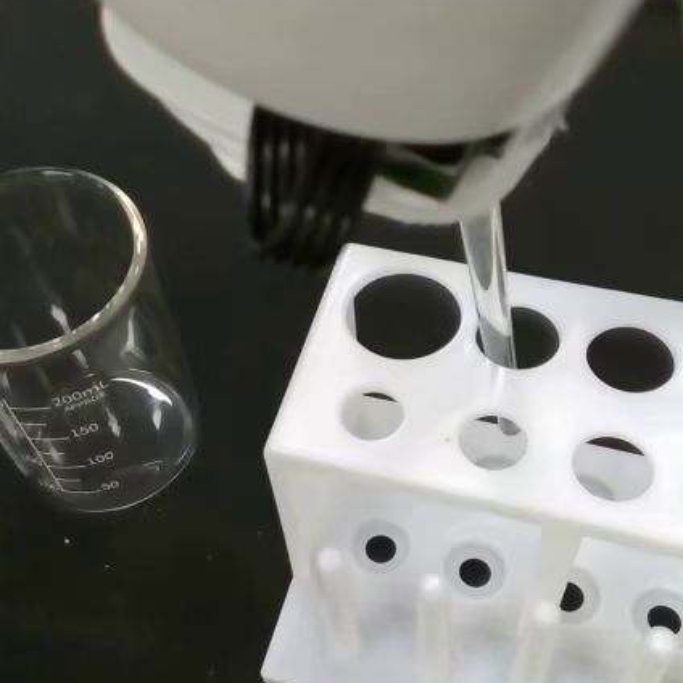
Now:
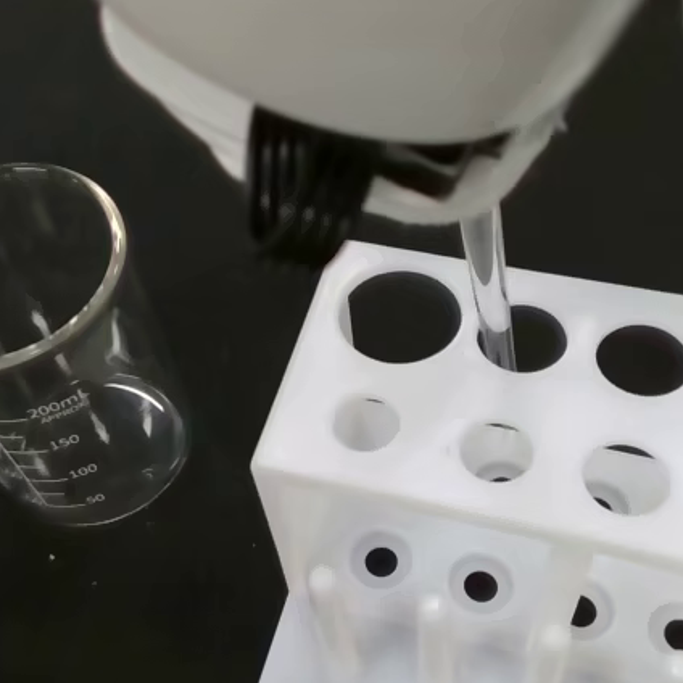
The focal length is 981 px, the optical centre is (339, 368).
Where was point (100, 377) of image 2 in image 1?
[114, 371]
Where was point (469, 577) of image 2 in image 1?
[464, 564]
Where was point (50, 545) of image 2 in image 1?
[67, 528]
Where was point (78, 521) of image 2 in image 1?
[91, 507]
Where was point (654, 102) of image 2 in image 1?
[645, 114]
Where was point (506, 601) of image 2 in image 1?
[499, 586]
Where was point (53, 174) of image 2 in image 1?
[80, 179]
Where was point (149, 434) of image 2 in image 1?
[157, 426]
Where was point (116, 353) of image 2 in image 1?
[130, 349]
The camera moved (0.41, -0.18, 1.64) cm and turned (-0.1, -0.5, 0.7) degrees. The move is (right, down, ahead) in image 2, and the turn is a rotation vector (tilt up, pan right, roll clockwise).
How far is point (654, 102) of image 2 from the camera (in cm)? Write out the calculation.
Same point in image 1: (645, 114)
Lens distortion: small
Without the rotation = (645, 114) rotated by (0.1, 0.5, -0.7) degrees = (651, 108)
Shift in y = 108 − 102 = 6 px, too small to triangulate
Depth ≈ 40.6 cm
